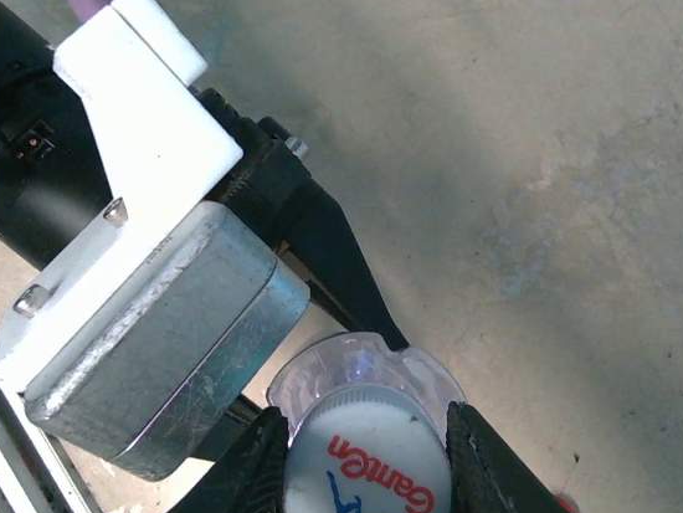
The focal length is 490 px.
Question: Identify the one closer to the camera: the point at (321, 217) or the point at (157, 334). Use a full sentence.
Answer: Between the point at (321, 217) and the point at (157, 334), the one that comes first in depth is the point at (157, 334).

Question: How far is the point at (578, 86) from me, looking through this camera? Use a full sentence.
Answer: The camera's distance to the point at (578, 86) comes out to 29.3cm.

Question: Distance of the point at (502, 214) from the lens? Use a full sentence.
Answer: The depth at the point at (502, 214) is 28.2cm.

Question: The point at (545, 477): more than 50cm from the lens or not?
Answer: No

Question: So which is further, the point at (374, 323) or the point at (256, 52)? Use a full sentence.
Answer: Between the point at (374, 323) and the point at (256, 52), the more distant from the lens is the point at (256, 52).

